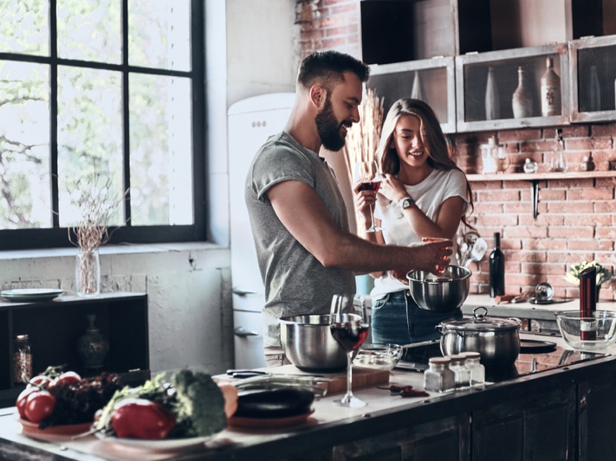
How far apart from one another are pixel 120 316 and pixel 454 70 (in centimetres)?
232

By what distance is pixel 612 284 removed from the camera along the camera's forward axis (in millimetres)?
4981

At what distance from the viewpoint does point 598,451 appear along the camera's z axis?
2818mm

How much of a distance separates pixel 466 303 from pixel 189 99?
2.30 m

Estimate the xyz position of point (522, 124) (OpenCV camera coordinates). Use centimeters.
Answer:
(117, -58, 494)

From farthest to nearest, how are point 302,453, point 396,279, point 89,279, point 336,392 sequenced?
1. point 89,279
2. point 396,279
3. point 336,392
4. point 302,453

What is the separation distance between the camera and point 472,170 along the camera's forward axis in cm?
548

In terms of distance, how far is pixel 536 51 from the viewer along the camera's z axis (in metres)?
4.87

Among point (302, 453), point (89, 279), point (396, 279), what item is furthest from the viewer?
point (89, 279)

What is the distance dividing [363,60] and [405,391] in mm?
3578

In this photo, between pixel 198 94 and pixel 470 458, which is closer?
pixel 470 458

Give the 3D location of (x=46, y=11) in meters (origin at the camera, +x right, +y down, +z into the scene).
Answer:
(-1.50, -1.26, 5.19)

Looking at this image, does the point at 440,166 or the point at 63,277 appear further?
the point at 63,277

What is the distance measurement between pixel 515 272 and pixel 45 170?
110 inches

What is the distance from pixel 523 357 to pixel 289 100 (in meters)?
2.92

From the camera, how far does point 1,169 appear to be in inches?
197

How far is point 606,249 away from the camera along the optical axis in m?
5.04

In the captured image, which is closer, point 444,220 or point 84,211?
point 444,220

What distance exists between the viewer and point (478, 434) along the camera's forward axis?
7.84ft

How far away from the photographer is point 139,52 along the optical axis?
5.68 meters

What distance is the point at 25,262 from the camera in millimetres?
4796

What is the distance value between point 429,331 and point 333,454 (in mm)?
1554

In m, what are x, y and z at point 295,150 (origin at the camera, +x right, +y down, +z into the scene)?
(-0.04, -0.25, 2.80)
